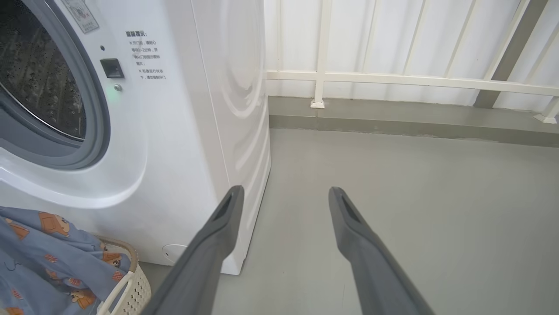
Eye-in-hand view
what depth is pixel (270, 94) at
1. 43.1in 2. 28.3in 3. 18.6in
1
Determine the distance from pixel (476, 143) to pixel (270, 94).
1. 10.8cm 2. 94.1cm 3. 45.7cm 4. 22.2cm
2
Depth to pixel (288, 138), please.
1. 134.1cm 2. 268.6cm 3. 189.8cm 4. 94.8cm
4
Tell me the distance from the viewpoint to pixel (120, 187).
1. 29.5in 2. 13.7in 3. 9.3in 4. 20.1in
2
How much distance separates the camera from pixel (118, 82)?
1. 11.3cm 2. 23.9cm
2
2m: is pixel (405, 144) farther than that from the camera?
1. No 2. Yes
1
